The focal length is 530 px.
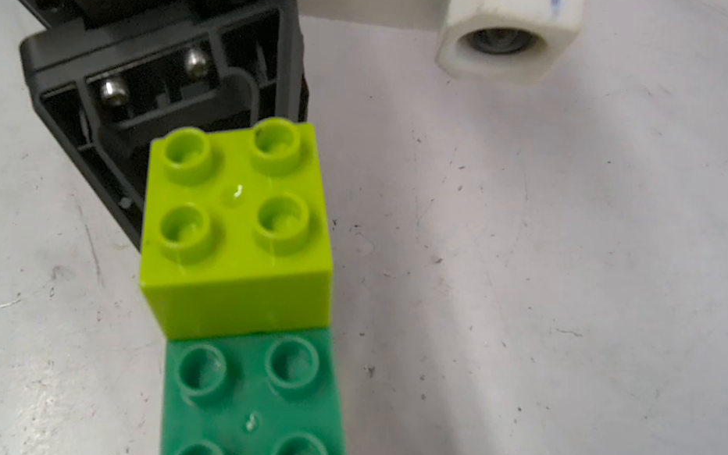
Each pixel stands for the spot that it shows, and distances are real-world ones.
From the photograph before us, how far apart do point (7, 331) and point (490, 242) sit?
0.183m

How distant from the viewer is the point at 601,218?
0.231m

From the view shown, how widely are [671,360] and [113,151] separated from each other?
0.192 metres

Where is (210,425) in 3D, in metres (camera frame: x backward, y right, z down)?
(-0.080, -0.025, 0.030)

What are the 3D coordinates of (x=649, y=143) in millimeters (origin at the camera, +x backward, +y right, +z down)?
(-259, 120, -33)

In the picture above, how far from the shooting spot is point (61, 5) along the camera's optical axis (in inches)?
4.55

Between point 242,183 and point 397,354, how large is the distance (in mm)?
112

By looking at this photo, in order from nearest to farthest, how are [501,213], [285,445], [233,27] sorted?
[285,445] < [233,27] < [501,213]

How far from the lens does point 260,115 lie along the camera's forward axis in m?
0.125

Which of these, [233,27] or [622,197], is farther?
[622,197]

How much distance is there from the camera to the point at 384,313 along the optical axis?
0.193 metres

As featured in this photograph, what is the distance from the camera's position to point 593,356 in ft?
0.644

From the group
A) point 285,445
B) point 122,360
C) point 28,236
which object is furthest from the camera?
point 28,236

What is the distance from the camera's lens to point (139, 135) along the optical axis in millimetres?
125

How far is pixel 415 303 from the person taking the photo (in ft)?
0.647

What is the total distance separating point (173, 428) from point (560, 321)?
6.20 inches

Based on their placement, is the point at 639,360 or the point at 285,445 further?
the point at 639,360

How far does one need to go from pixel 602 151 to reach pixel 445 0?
13.0 cm

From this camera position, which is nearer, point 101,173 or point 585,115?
point 101,173

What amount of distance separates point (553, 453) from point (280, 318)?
0.410ft

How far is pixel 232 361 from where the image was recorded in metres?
0.086

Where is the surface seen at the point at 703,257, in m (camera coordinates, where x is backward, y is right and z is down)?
(-0.227, 0.126, 0.012)

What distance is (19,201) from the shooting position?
0.195 meters
